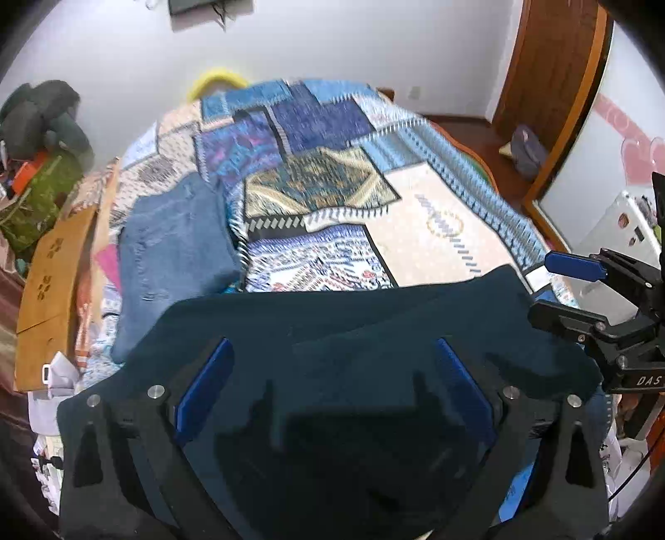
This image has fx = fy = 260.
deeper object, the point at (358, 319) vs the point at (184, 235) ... the point at (184, 235)
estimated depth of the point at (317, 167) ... 402 mm
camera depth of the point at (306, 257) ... 307 mm
